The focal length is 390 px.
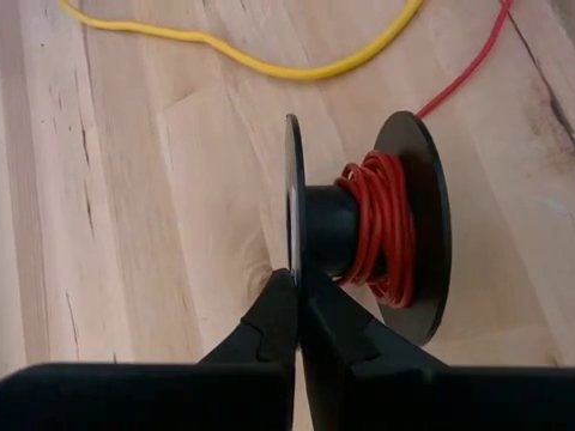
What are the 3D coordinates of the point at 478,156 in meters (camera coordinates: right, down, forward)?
(0.067, -0.021, 0.140)

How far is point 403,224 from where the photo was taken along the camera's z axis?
0.11 m

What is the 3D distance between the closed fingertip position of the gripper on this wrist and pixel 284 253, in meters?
0.06

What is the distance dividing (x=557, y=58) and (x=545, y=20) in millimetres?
14

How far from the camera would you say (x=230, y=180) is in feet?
0.59

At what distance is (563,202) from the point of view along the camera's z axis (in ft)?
0.42

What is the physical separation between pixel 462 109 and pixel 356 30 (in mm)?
55

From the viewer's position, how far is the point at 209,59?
19.2cm

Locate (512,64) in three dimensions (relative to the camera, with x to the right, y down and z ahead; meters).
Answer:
(0.078, -0.053, 0.139)

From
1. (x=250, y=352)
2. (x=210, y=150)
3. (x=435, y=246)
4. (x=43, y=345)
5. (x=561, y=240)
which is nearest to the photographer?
(x=250, y=352)

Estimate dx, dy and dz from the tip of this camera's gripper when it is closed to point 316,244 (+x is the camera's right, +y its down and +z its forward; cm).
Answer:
(0.5, -1.2, 0.1)

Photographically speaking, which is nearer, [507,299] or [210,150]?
[507,299]

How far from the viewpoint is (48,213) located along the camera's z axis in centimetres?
22.9

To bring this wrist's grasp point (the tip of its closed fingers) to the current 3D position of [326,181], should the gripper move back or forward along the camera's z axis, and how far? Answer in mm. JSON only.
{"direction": "forward", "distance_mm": 51}

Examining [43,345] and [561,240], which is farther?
[43,345]

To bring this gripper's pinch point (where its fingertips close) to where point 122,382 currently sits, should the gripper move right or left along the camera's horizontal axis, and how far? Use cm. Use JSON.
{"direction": "left", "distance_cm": 1.7}

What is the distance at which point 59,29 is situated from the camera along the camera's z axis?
0.25m

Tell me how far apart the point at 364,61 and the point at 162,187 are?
0.11m

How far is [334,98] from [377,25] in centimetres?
3.3

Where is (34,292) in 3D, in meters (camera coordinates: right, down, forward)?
(-0.156, 0.048, 0.227)

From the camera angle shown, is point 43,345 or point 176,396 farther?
point 43,345

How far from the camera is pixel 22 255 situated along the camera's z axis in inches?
9.29

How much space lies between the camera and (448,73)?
0.481ft

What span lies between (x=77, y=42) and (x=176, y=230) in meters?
0.15

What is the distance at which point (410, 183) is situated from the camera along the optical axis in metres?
0.11

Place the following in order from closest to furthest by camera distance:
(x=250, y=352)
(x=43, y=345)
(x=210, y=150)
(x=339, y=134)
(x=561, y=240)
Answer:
(x=250, y=352), (x=561, y=240), (x=339, y=134), (x=210, y=150), (x=43, y=345)
